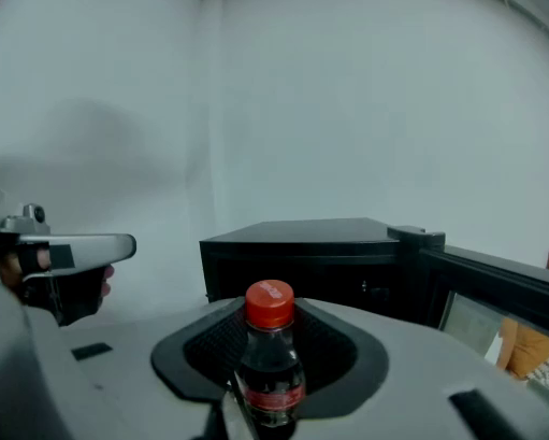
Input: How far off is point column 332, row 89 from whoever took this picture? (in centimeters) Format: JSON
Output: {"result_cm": 51.6}
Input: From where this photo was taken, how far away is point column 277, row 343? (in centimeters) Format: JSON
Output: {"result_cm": 9.3}
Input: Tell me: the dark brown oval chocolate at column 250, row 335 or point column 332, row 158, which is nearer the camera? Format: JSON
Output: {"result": null}
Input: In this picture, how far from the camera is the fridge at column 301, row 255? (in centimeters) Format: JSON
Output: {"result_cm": 24.4}
